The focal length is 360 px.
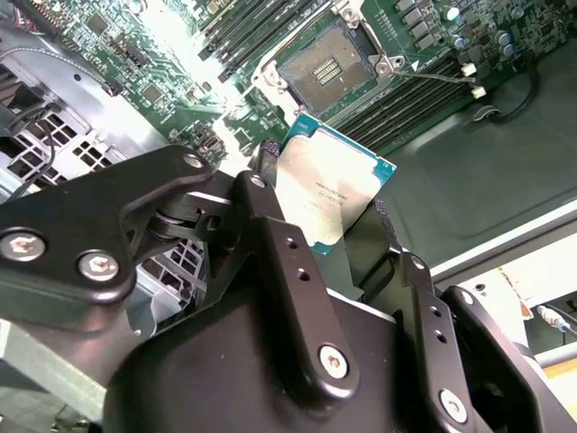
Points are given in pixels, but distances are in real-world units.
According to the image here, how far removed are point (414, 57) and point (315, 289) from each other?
245 mm

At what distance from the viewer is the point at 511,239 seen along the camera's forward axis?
0.525ft

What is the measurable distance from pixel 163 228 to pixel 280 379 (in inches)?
2.26

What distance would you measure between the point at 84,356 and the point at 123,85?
0.902ft

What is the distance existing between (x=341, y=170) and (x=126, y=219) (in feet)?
0.294

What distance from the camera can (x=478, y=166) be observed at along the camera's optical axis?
0.240m

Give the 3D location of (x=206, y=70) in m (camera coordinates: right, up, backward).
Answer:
(-0.063, 0.111, -0.276)

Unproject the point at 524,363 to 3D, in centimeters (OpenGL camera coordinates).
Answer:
(6.5, -4.1, -9.7)

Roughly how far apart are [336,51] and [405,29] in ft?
0.166

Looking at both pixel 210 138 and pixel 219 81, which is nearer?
pixel 219 81

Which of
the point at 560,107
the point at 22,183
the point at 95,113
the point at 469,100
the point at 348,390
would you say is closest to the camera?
the point at 348,390

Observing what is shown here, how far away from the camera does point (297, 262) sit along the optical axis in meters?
0.085

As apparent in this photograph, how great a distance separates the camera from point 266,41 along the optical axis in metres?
0.261

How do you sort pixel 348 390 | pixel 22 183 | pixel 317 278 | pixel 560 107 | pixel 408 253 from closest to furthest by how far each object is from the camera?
pixel 348 390 → pixel 317 278 → pixel 408 253 → pixel 560 107 → pixel 22 183

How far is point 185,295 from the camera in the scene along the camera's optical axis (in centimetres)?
32.2

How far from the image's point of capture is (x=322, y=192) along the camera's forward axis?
0.147 metres

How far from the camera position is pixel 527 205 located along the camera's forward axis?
0.189 metres

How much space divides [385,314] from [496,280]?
0.357m

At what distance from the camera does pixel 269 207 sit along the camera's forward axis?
0.106 m

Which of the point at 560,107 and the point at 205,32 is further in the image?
the point at 205,32

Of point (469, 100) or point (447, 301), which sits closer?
point (447, 301)

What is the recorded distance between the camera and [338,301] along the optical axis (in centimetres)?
9.2

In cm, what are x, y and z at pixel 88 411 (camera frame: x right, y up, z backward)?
(-3.4, -3.4, -6.0)
